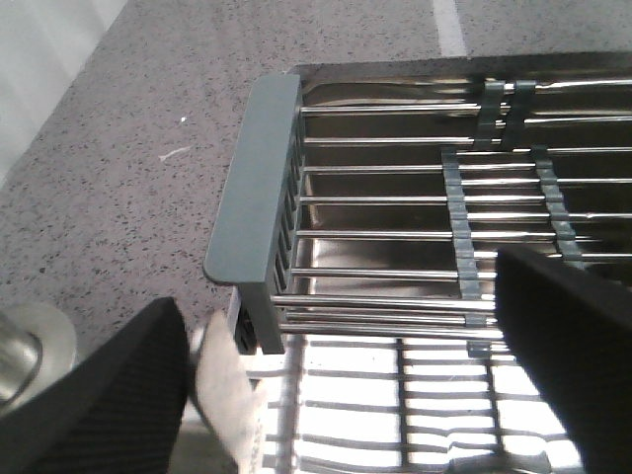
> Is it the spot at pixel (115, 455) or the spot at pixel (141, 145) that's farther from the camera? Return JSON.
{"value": "spot at pixel (141, 145)"}
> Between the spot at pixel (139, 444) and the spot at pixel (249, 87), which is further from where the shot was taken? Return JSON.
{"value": "spot at pixel (249, 87)"}
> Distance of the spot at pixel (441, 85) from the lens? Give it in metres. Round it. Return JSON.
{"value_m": 0.35}
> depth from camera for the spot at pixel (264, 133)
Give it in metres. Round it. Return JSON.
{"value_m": 0.31}
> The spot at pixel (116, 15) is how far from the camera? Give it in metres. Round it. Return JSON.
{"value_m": 0.43}
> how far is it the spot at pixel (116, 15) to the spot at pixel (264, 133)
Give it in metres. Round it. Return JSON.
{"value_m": 0.22}
